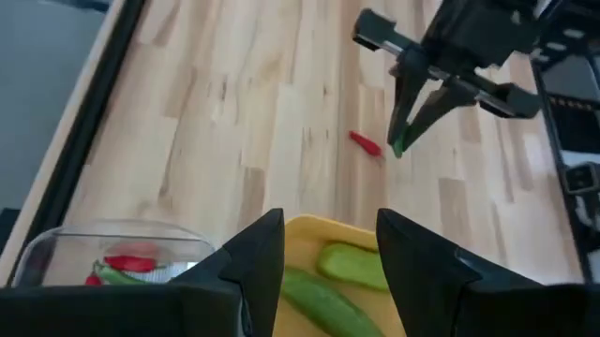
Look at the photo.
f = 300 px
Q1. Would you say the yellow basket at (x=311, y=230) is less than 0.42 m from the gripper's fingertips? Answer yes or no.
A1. yes

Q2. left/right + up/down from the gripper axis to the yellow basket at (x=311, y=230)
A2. left by 0.001 m / down by 0.136 m

